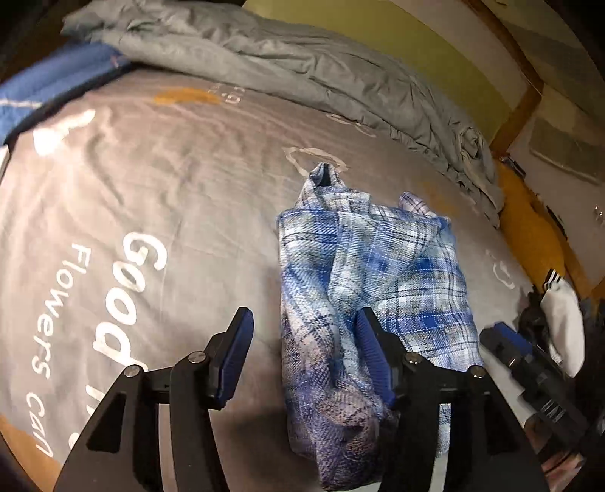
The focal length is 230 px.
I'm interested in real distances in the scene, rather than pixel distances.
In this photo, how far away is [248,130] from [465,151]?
84.2cm

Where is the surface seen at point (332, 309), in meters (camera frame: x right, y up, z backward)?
(0.016, -0.028, -0.110)

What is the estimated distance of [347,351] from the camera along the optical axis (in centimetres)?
10.3

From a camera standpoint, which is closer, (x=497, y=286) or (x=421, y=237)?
(x=421, y=237)

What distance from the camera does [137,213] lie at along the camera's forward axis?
16.0cm

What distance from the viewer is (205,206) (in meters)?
0.199

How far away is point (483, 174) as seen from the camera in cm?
68.8

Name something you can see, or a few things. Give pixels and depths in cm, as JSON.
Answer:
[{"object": "plaid shirt", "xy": [363, 280], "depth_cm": 12.6}]

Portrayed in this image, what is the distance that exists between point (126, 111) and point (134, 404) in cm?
39.7

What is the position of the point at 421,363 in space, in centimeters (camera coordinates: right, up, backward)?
(4.4, -4.0, -7.0)

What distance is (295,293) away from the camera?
11.5cm

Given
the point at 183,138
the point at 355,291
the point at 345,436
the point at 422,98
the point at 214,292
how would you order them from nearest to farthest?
1. the point at 345,436
2. the point at 355,291
3. the point at 214,292
4. the point at 183,138
5. the point at 422,98

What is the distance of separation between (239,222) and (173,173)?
0.310 feet

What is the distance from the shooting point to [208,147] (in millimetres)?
260

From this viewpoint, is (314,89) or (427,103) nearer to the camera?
(314,89)

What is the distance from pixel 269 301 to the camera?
17.0 centimetres

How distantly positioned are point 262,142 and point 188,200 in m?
0.182

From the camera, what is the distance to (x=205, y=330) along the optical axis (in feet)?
0.445
